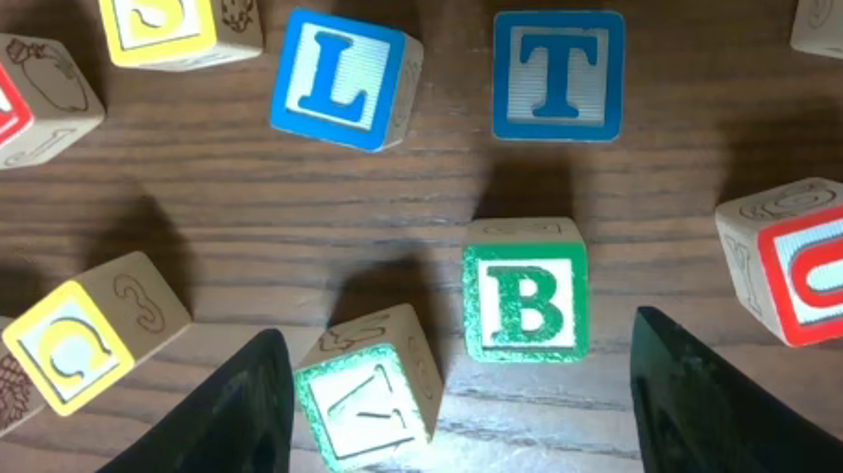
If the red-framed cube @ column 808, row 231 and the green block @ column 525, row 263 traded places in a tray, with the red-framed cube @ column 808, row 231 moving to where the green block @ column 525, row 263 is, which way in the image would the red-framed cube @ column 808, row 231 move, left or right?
left
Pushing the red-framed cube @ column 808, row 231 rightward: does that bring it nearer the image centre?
no
